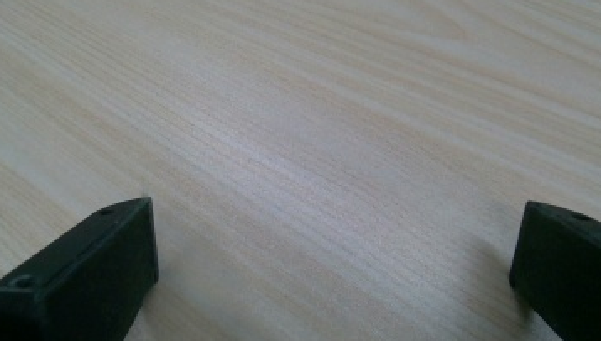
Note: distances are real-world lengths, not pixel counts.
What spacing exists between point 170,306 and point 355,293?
5.0cm

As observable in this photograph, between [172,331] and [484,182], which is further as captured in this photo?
[484,182]

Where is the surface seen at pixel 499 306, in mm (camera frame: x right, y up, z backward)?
(53, -36, -96)

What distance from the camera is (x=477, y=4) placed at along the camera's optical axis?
15.1cm

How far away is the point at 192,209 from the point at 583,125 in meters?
0.13

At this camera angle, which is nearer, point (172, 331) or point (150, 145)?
point (172, 331)

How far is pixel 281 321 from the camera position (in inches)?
3.71

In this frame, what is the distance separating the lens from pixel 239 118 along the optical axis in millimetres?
124

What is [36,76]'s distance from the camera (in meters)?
0.13

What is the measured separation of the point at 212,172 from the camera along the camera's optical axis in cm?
11.4

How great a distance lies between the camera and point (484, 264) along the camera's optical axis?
10.2 cm

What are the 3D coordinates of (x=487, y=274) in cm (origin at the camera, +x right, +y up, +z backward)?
(5.2, -2.9, -10.0)

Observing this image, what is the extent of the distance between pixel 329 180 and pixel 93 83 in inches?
3.63

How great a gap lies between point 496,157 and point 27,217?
146 mm

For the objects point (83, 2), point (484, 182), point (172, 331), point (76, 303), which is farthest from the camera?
point (83, 2)

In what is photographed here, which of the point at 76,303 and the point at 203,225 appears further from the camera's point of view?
the point at 203,225

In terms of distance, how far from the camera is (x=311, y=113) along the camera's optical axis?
0.12 metres

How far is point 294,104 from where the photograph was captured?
0.13m

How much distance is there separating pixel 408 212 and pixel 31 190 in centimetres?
11.6

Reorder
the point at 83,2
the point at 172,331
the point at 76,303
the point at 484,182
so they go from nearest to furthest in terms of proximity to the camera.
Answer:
1. the point at 76,303
2. the point at 172,331
3. the point at 484,182
4. the point at 83,2

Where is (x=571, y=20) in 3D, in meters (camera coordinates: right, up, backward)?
(0.107, 0.059, -0.146)

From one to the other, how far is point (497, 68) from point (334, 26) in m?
0.06

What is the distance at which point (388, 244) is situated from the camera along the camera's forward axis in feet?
0.34
